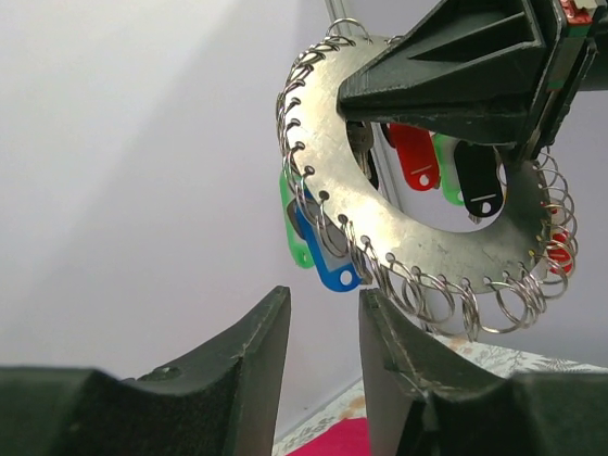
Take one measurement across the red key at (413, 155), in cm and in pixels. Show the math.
True span ≈ 1.7 cm
Edge pixels: (400, 160), (434, 148)
Span in the image = √((434 − 400)² + (160 − 148)²) = 36 px
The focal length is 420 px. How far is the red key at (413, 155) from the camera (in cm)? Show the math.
Distance from the camera = focal length × true span / span in the image = 420 × 1.7 / 36 = 19.8 cm
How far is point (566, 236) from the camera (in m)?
0.186
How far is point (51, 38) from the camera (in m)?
0.591
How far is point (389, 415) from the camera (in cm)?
7.9
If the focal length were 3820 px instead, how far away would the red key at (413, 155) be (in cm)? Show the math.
Distance from the camera = focal length × true span / span in the image = 3820 × 1.7 / 36 = 180.4 cm
